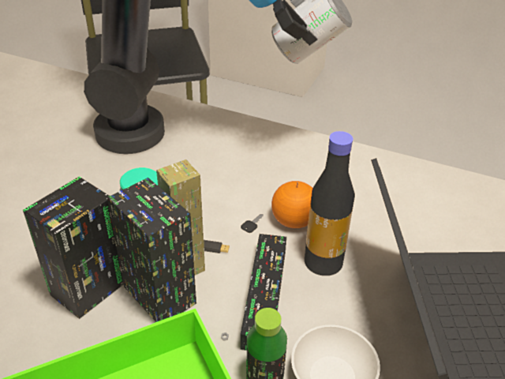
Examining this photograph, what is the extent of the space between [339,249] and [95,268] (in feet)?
1.12

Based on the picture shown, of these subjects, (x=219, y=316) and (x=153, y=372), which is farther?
(x=219, y=316)

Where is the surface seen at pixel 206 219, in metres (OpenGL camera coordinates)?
(-0.076, -0.050, -0.957)

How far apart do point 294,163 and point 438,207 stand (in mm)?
267

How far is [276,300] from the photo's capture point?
0.79 meters

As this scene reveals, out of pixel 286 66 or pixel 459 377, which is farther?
pixel 286 66

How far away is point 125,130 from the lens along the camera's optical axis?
108.4cm

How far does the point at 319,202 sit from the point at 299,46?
27.0 cm

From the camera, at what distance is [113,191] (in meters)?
1.01

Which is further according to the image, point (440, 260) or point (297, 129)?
point (297, 129)

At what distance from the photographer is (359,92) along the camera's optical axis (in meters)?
2.94

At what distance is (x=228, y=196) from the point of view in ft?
3.29

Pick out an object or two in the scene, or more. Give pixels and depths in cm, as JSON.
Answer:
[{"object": "key", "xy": [251, 224], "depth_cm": 94.6}, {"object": "can", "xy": [320, 21], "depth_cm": 87.8}]

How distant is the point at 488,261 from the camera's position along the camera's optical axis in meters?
0.88

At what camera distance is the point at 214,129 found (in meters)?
1.16

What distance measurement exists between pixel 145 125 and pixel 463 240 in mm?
605

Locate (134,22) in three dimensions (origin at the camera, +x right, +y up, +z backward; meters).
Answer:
(-0.193, 0.273, -0.947)

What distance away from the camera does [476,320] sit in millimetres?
795
